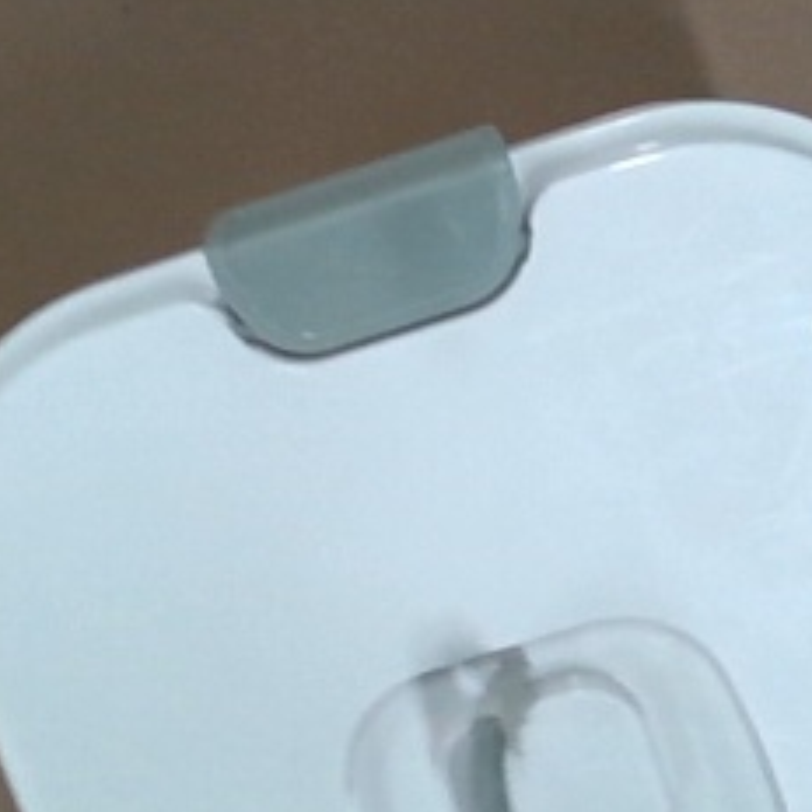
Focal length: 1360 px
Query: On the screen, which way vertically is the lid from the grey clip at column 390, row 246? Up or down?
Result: Down
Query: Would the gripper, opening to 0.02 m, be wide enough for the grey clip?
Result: Nope
